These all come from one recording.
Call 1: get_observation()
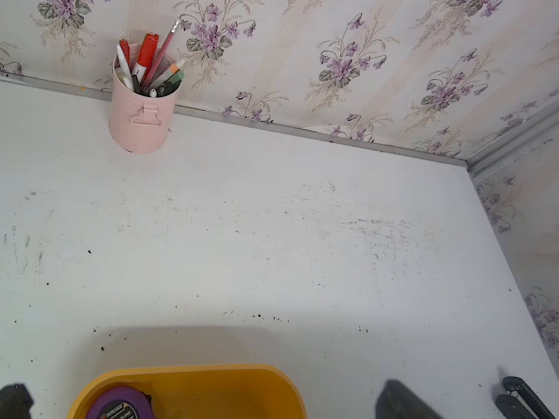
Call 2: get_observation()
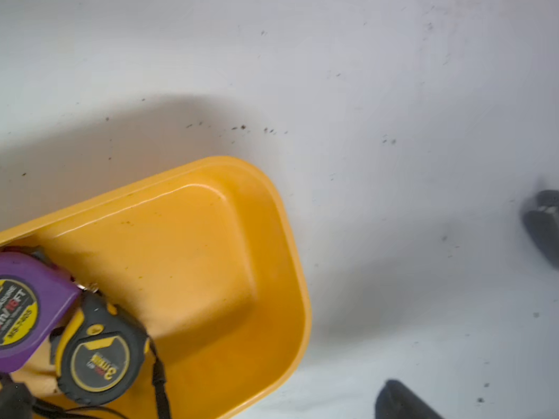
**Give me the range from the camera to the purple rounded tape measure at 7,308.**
It's about 196 millimeters away.

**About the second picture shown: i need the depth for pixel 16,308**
Pixel 16,308 sits about 199 millimeters away.

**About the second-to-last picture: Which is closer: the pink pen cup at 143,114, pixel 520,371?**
It's the pink pen cup at 143,114.

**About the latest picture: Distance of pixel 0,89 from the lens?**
About 214 millimeters from the camera.

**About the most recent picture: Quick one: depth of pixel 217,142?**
It's 300 millimeters away.

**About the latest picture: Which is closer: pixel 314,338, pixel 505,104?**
Pixel 314,338, it seems.

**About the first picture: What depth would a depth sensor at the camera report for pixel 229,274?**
That's 498 millimeters.

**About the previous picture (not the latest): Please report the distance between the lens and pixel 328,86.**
641 millimeters from the camera.

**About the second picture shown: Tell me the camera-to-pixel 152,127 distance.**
271 millimeters, roughly.

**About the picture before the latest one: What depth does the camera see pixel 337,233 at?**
It's 621 millimeters away.

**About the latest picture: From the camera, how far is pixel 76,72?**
Looks like 239 millimeters.

